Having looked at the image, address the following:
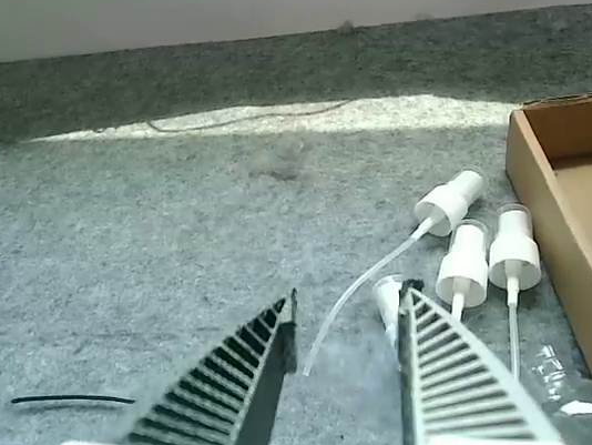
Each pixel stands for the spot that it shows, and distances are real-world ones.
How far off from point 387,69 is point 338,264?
184mm

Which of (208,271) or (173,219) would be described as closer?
(208,271)

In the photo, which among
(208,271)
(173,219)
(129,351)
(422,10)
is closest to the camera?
(129,351)

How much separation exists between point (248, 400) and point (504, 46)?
362mm

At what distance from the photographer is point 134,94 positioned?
0.411 meters

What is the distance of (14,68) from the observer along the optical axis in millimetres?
476

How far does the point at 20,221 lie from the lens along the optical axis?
1.086 ft

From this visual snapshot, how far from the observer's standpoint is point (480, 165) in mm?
295

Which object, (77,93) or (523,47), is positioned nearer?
(523,47)

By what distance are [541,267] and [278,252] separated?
0.134 meters

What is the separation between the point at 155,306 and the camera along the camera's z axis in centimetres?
26.7

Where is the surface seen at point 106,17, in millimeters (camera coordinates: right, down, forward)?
(-165, -179, 447)

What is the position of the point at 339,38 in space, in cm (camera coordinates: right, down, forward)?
(3.6, -15.3, 41.9)

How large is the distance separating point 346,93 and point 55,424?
0.894ft

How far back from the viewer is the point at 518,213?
24.7 cm

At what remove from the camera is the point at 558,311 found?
8.88 inches

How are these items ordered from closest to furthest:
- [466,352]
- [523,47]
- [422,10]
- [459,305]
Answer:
[466,352]
[459,305]
[523,47]
[422,10]

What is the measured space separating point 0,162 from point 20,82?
4.45 inches

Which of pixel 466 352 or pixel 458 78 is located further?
pixel 458 78

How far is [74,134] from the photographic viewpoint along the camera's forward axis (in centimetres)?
38.7

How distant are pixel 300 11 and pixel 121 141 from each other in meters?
0.185

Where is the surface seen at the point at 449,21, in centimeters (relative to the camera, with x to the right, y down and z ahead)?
(12.5, -16.3, 40.8)

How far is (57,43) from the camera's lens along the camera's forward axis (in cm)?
47.0
